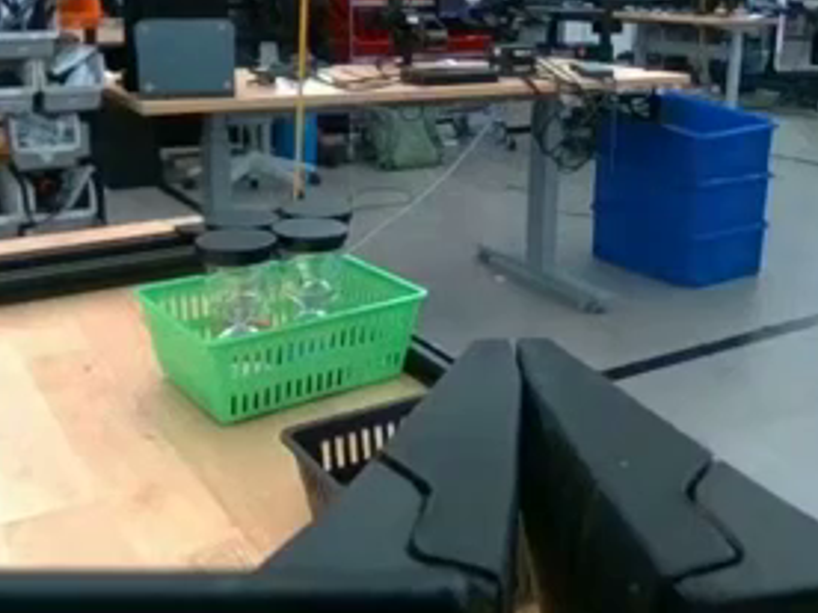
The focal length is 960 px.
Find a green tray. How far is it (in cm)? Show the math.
Position in the image: (244, 374)
Opposite edges: (157, 360), (418, 308)
Size in pixels = √((418 − 157)² + (360 − 308)²) = 266 px
Real size ≈ 16.5 cm
Depth = focal length × real size ÷ size in pixels = 960 × 16.5 ÷ 266 = 59.5 cm
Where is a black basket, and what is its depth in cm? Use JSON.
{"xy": [336, 442], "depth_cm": 44.2}
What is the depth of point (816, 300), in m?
3.21
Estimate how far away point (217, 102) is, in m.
2.33
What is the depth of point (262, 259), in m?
0.57
